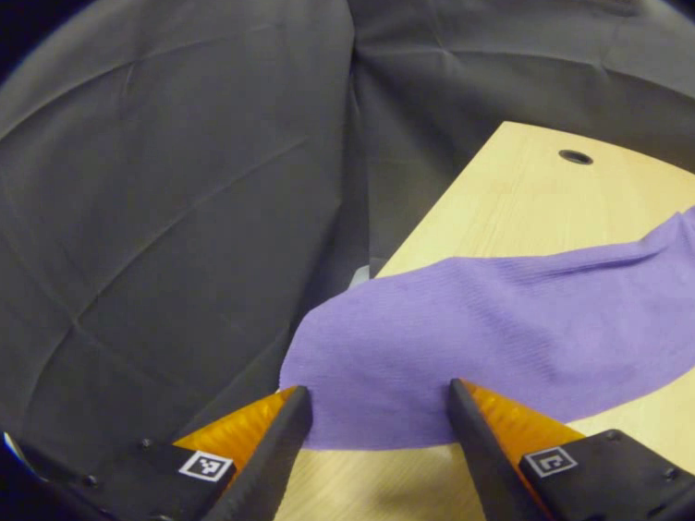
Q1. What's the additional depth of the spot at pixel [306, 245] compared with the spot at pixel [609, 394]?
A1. By about 0.689 m.

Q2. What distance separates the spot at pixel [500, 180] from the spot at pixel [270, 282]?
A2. Roughly 0.577 m.

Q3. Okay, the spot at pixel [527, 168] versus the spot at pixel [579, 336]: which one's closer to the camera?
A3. The spot at pixel [579, 336], it seems.

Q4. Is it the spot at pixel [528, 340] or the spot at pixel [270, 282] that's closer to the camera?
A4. The spot at pixel [528, 340] is the nearer one.

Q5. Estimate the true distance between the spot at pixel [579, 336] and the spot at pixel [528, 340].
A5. approx 0.038 m

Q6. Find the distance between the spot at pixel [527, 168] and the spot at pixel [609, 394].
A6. Around 0.324 m.

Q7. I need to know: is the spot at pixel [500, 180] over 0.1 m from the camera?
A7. yes

